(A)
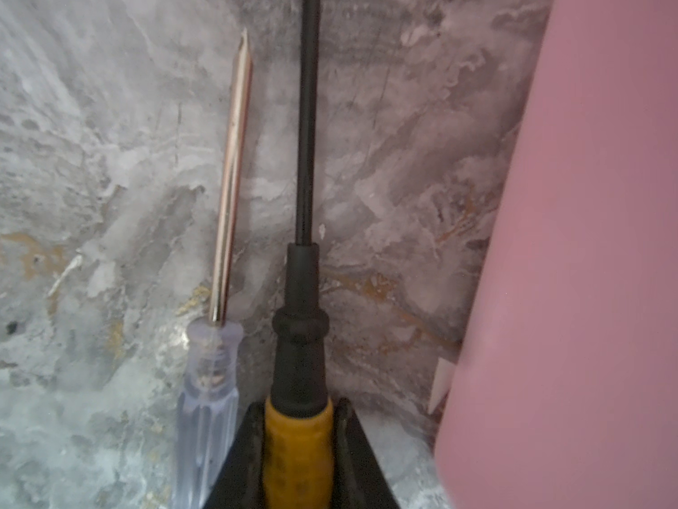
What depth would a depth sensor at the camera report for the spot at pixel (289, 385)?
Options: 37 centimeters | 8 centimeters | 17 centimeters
8 centimeters
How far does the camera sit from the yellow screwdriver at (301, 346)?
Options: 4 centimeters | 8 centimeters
8 centimeters
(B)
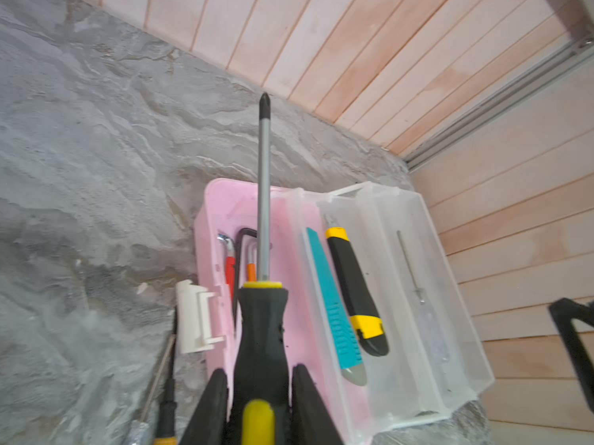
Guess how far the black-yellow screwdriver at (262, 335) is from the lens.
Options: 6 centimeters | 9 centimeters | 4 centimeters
9 centimeters
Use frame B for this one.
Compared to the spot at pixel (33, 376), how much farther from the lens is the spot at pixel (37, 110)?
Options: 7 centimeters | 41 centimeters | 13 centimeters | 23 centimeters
7 centimeters
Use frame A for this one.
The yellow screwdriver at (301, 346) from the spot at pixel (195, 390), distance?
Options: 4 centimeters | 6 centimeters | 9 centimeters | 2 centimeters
4 centimeters
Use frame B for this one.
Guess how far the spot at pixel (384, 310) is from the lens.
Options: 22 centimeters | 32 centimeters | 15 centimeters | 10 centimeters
32 centimeters
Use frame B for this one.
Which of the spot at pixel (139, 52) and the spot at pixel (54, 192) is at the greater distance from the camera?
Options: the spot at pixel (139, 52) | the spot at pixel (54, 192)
the spot at pixel (139, 52)
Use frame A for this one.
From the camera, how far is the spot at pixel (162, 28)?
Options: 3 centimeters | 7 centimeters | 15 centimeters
7 centimeters
